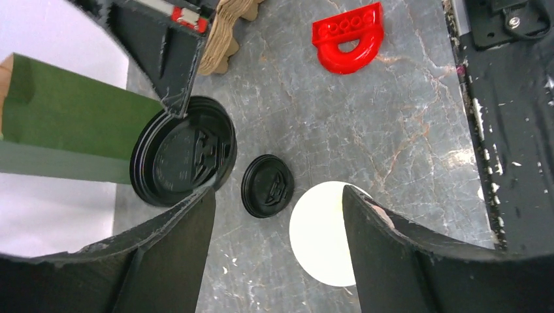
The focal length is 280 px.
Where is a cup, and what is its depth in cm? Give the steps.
Pixel: (319, 244)
Edge pixels: (318, 279), (334, 181)
Span in the image = √((334 − 318)² + (279 − 181)²) = 99 px
Actual span ≈ 8.7 cm
Distance from the camera = focal length × actual span ÷ span in the image = 280 × 8.7 ÷ 99 = 24.6 cm
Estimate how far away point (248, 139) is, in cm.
46.4
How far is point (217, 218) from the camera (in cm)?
47.0
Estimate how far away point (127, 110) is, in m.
0.42
